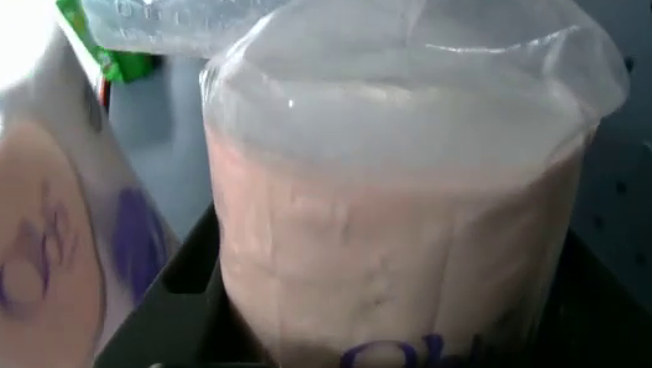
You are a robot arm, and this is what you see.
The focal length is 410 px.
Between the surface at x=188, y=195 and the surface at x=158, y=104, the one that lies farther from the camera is the surface at x=158, y=104.
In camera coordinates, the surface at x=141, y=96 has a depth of 500 mm.
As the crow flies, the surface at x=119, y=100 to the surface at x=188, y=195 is 202 mm.
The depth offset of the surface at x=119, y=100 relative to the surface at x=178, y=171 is 94 mm.
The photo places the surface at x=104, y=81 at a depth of 532 mm.
